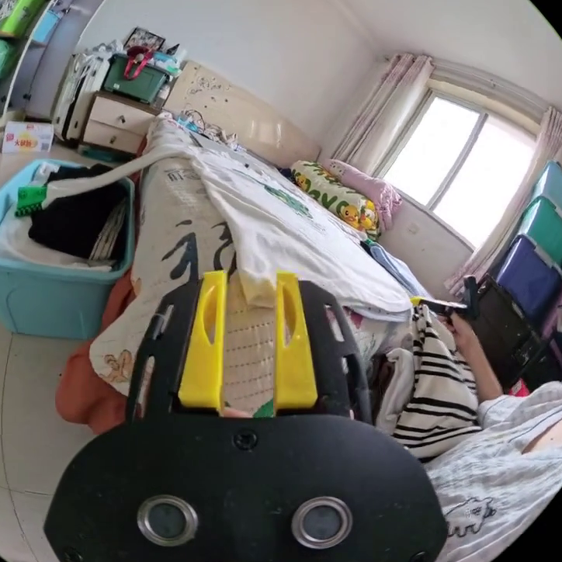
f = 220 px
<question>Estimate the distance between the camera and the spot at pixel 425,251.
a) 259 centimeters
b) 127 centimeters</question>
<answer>a)</answer>
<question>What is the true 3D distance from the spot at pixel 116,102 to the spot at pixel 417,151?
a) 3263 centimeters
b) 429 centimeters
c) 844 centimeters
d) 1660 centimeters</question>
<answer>b)</answer>
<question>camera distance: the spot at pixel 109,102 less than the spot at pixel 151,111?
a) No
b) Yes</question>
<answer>b)</answer>
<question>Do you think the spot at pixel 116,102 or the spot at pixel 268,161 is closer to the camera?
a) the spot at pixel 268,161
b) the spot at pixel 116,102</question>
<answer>b)</answer>
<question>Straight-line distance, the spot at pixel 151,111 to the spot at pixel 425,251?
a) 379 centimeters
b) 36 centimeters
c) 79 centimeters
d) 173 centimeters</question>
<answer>a)</answer>
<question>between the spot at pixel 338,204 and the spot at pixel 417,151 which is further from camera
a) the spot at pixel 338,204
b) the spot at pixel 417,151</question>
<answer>b)</answer>
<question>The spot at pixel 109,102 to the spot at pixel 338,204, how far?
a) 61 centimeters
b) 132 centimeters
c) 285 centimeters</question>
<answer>c)</answer>
